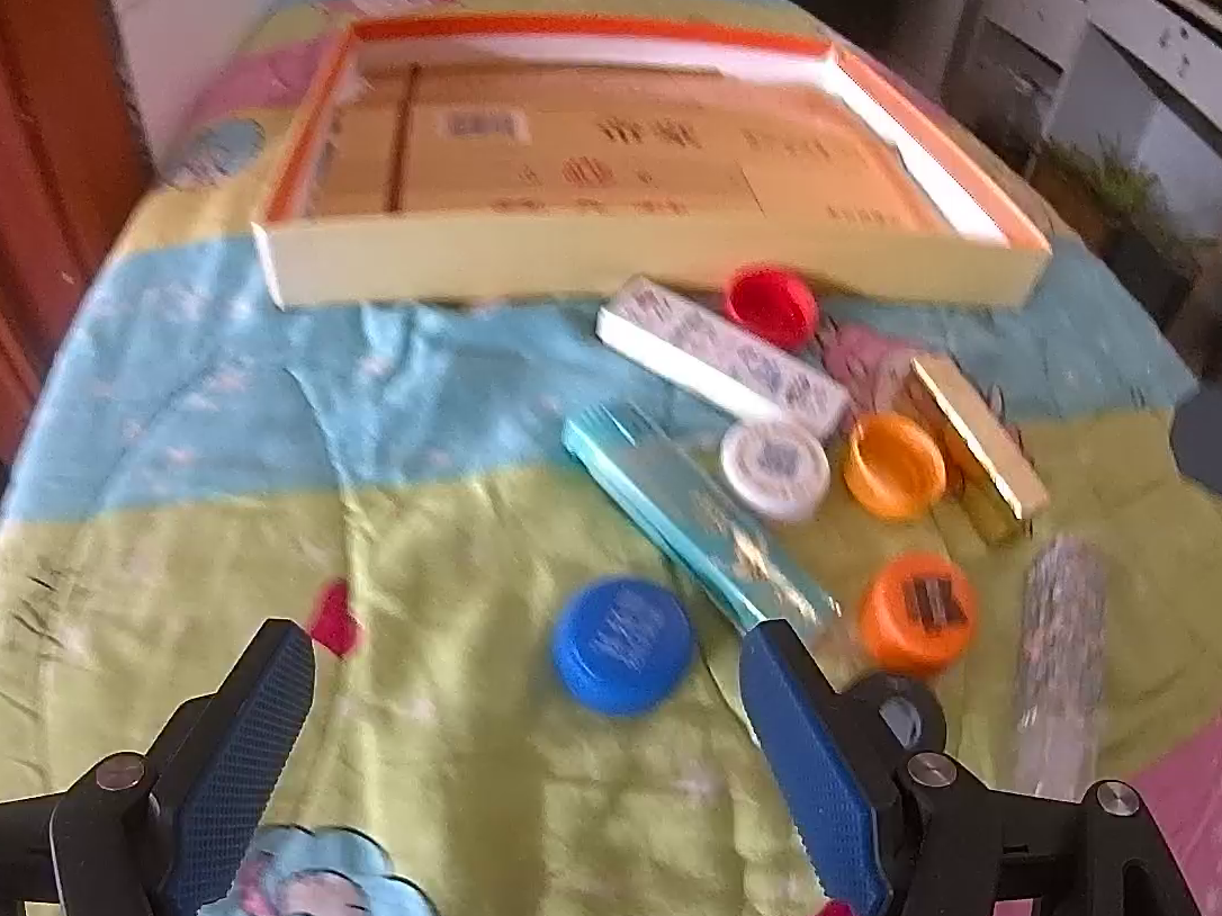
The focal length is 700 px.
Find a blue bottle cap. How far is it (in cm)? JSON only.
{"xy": [622, 645], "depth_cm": 14.1}
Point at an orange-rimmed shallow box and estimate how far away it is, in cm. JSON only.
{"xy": [460, 158], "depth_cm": 27.5}
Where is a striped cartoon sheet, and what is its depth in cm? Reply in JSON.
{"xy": [503, 909], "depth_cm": 11.4}
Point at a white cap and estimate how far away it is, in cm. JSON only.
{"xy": [772, 461], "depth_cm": 17.2}
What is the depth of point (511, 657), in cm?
15.0
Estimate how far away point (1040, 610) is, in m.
0.145
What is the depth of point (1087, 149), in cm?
105.3
